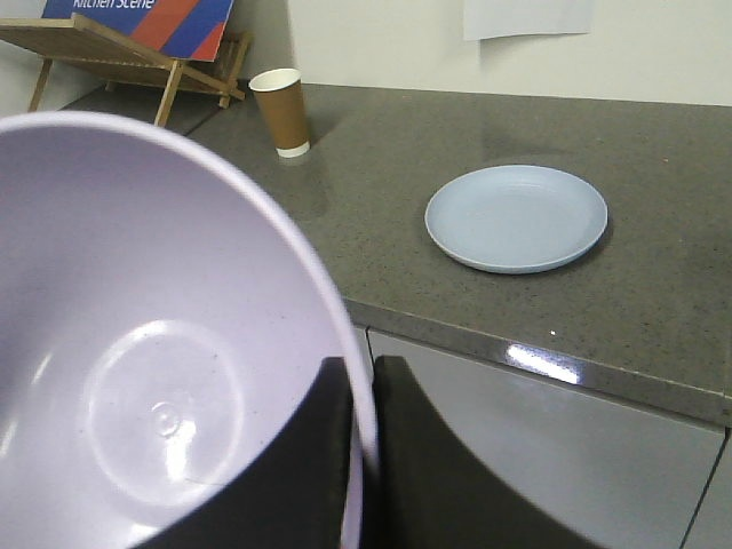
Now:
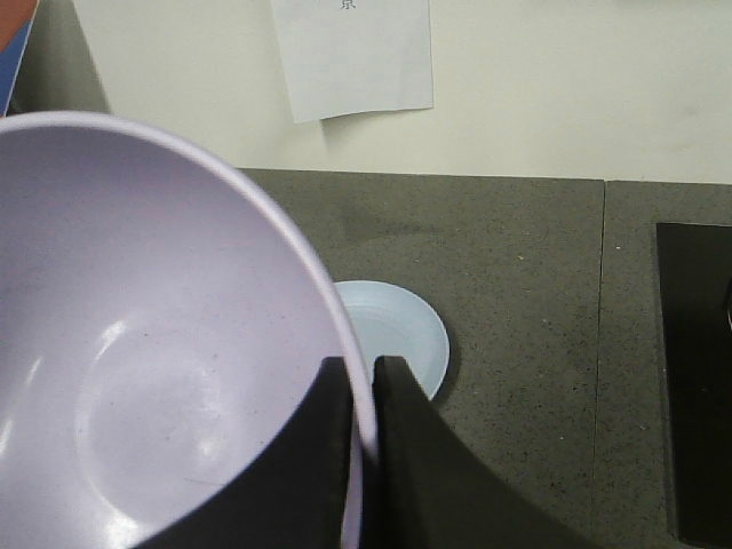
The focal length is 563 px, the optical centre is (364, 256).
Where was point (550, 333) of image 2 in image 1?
[693, 212]
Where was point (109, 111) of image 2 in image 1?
[291, 33]
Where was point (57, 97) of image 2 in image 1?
[248, 20]
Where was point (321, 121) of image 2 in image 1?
[481, 42]
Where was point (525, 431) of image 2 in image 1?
[670, 274]
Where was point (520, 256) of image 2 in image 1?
[665, 159]
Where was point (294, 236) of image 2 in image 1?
moved
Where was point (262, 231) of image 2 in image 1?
moved
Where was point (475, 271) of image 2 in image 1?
[622, 168]
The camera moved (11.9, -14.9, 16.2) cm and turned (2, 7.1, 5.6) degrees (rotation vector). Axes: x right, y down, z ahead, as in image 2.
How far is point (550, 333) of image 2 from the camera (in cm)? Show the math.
Same point in image 1: (693, 212)
Lens distortion: small
With the camera's turn undone = (693, 212) rotated by (-2, -7.1, -5.6) degrees = (600, 207)
Shift in y = 207 - 333 = -126 px
Pixels from centre = 207 - 256 = -49 px
Depth = (focal length * move down - pixels from centre * move ahead) / shift = (563 * (-14.9) - (-49) * 16.2) / (-126) = (-8388.7 - (-793.8)) / (-126) = -7594.9 / (-126) = 60.3 cm
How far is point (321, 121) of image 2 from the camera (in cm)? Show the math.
Same point in image 1: (481, 42)
Lens distortion: small
With the camera's turn undone = (481, 42) rotated by (-2, -7.1, -5.6) degrees = (389, 61)
Shift in x = 389 - 321 = 68 px
Pixels from centre = 389 - 364 = 25 px
Depth = (focal length * move right - pixels from centre * move ahead) / shift = (563 * 11.9 - 25 * 16.2) / 68 = (6699.7 - 405) / 68 = 6294.7 / 68 = 92.6 cm
